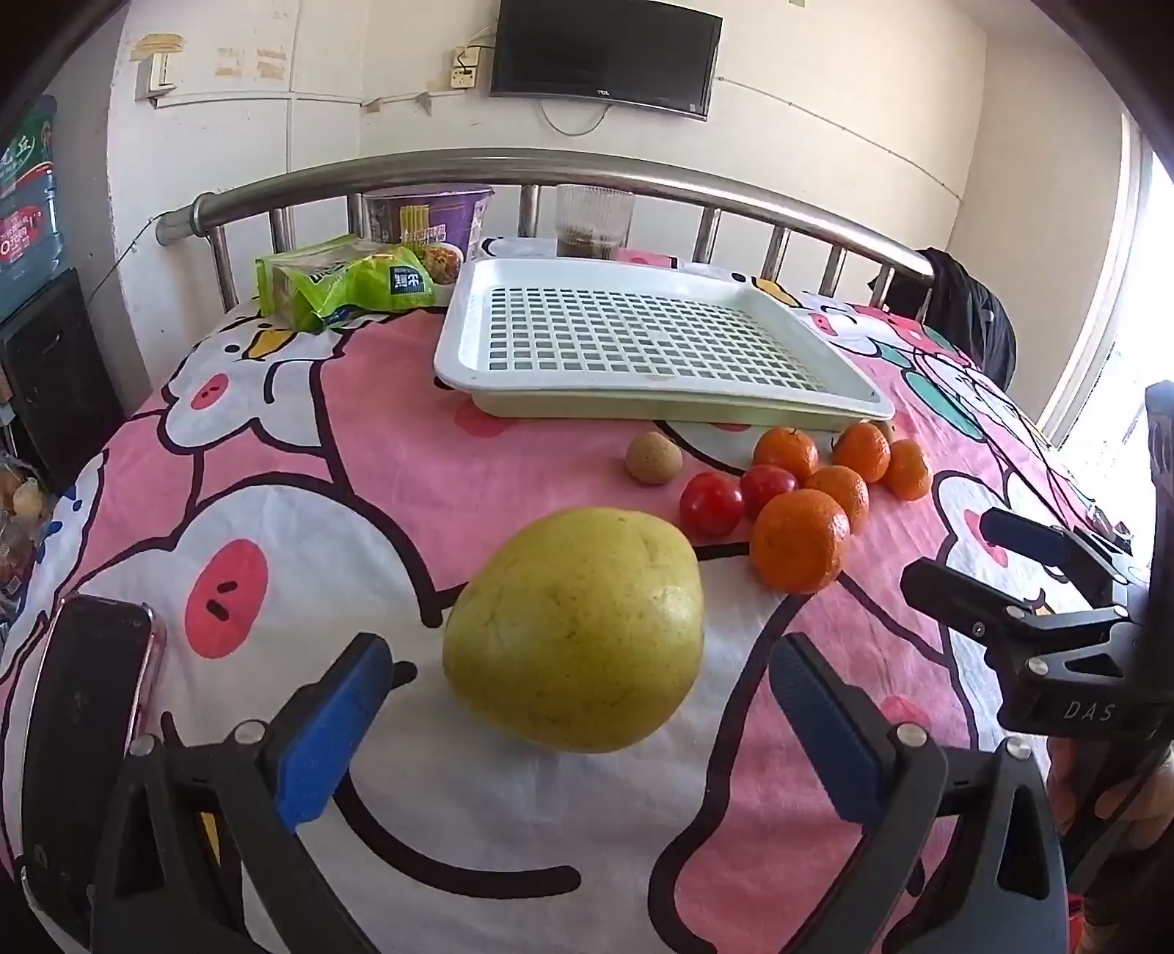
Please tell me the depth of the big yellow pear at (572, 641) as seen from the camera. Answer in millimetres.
93 millimetres, roughly.
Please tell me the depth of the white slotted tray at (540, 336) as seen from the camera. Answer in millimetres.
310 millimetres, roughly.
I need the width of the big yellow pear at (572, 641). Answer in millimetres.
About 61 millimetres across.
